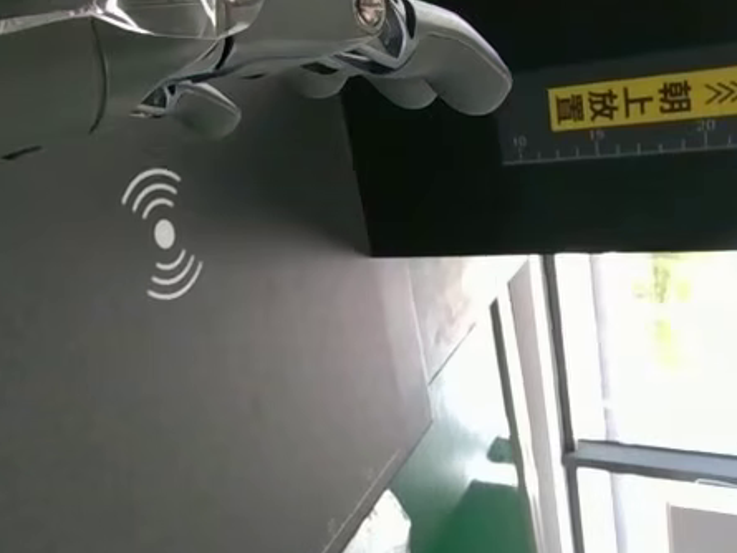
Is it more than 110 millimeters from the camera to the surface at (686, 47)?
Yep.
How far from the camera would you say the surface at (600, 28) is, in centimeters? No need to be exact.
28 centimeters.
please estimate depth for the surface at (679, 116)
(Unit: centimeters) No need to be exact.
28 centimeters.
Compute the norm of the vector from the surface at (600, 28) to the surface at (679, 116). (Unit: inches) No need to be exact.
2 inches.
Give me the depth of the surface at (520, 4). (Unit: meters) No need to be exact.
0.29 meters.
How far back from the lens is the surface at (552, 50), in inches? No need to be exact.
11 inches.
